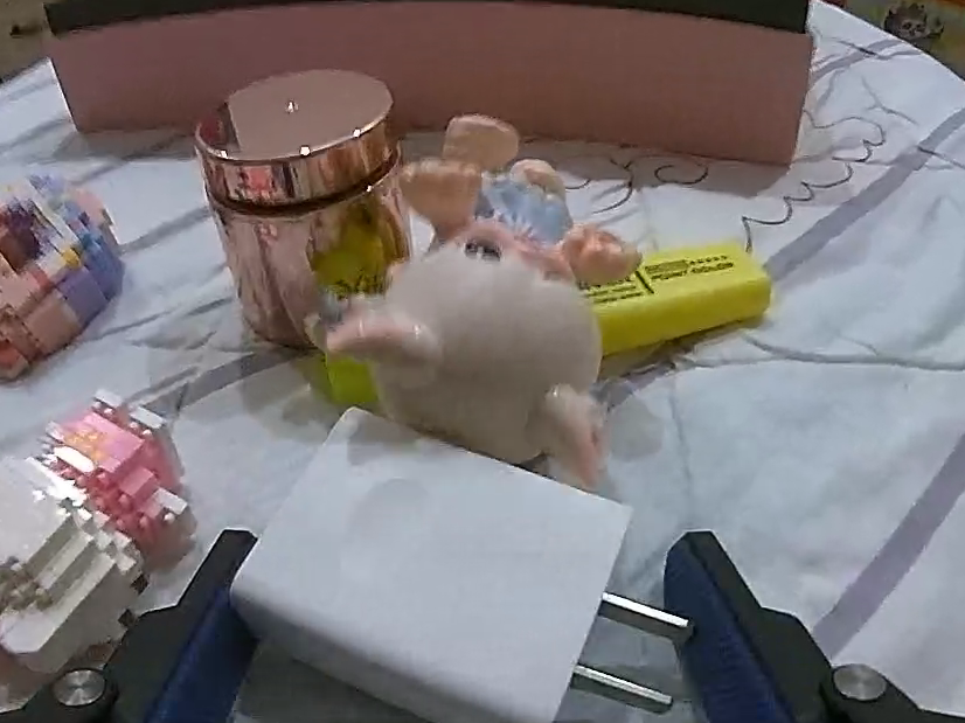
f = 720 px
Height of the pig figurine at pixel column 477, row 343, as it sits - 4.7 cm
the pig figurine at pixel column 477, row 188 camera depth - 12.8 cm
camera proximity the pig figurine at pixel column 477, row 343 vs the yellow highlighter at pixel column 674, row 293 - the pig figurine
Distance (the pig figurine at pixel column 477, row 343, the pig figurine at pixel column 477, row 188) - 3.8 cm
